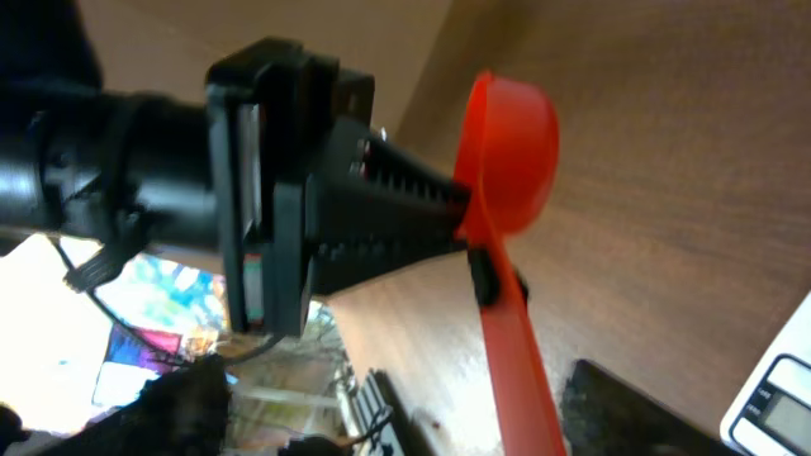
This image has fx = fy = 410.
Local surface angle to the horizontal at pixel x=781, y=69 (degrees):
0
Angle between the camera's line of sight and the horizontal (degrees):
26
